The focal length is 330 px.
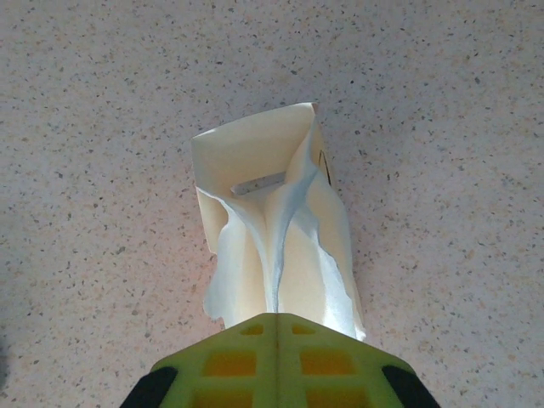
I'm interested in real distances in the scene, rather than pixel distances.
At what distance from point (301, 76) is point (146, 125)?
0.12 m

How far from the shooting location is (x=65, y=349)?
0.22 m

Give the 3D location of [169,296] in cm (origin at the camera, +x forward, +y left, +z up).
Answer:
(22.7, 7.1, -6.1)

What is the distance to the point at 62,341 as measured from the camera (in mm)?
225

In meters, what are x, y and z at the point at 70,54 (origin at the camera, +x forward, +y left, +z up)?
(0.260, 0.160, 0.121)

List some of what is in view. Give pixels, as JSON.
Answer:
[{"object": "white coffee filter", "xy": [233, 272]}, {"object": "cream packet", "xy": [255, 154]}]

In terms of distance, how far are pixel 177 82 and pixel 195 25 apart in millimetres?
51

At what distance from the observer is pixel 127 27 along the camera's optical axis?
0.26 metres

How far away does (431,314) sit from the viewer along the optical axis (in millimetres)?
220

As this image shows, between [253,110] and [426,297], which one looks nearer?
[426,297]

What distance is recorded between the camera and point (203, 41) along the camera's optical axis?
10.16 inches

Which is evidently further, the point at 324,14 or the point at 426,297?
the point at 324,14

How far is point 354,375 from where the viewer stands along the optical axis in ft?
0.20

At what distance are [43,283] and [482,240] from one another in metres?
0.31

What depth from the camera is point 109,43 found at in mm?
260

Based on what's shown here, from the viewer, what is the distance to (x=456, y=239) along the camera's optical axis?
8.95 inches

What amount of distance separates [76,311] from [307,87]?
230mm

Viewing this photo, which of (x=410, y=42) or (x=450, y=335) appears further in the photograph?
(x=410, y=42)
